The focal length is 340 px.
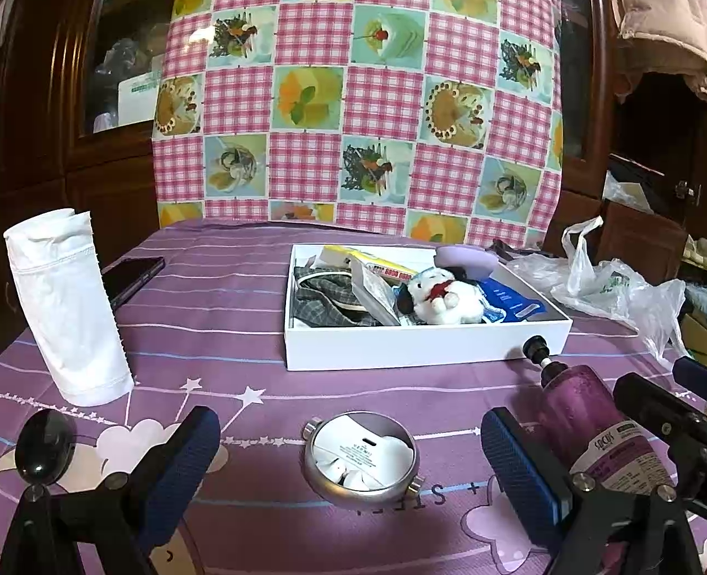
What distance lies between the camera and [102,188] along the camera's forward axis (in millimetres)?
558

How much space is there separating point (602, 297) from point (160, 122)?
74.4 cm

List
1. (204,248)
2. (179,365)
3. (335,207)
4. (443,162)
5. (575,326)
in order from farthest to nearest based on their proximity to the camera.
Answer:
(335,207) → (443,162) → (204,248) → (575,326) → (179,365)

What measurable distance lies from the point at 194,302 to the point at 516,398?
0.330 m

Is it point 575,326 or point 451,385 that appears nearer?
point 451,385

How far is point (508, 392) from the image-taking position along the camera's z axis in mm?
243

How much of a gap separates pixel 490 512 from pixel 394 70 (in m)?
0.576

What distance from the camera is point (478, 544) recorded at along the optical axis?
0.128m

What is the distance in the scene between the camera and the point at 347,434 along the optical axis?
0.582 feet

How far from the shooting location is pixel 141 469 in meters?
0.062

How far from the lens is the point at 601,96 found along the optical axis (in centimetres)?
46.6

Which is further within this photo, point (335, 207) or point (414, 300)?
point (335, 207)

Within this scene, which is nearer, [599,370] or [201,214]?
[599,370]

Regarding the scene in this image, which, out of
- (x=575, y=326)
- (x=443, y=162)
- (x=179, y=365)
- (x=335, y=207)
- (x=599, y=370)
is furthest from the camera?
(x=335, y=207)

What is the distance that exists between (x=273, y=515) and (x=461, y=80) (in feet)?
1.989

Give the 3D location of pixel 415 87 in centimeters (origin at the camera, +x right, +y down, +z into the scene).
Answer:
(10.2, -32.9, 47.9)

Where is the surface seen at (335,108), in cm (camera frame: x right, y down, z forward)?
(-2.9, -29.6, 50.2)

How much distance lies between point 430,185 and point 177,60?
1.701 feet

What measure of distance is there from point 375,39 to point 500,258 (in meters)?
0.418

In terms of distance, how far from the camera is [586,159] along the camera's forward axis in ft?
1.758

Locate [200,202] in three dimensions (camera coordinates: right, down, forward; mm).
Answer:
(-283, -164, 572)

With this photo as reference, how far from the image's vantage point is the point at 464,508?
0.149 m

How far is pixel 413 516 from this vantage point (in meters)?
0.146
